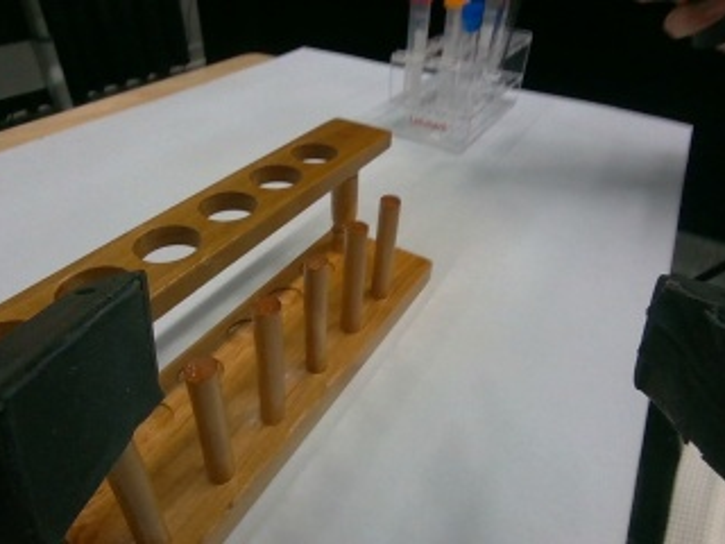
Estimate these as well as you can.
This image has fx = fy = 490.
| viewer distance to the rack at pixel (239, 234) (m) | 0.175 |
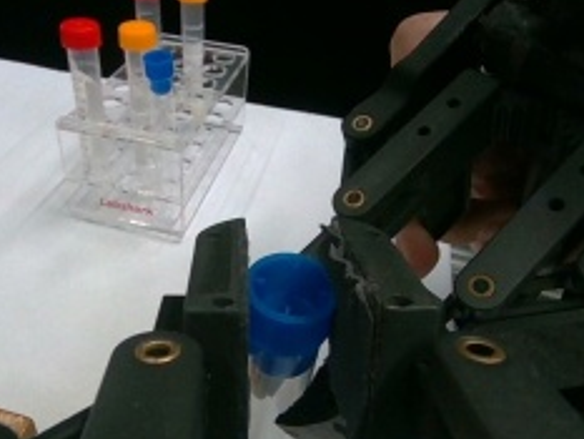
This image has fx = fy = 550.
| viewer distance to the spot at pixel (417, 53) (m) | 0.146 |
